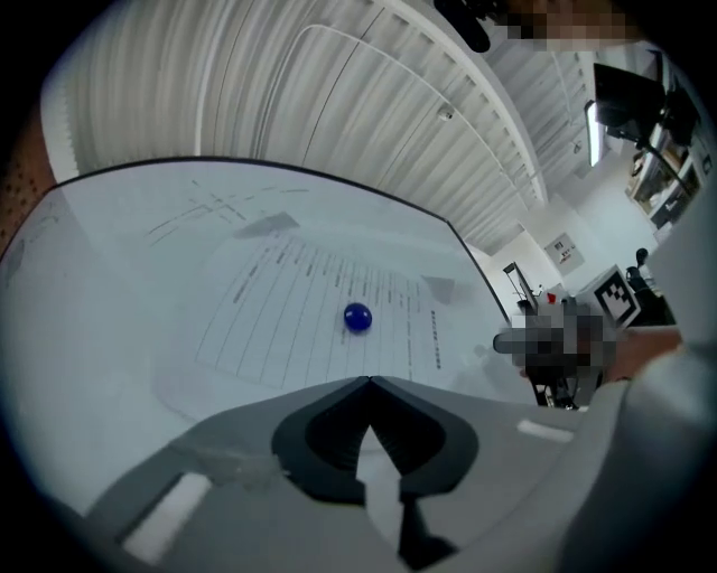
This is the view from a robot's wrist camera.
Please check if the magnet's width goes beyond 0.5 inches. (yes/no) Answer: yes
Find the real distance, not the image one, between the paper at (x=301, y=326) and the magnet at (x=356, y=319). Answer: The Euclidean distance from the paper to the magnet measures 2.0 inches.
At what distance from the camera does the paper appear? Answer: In camera coordinates, the paper has a depth of 5.5 inches.
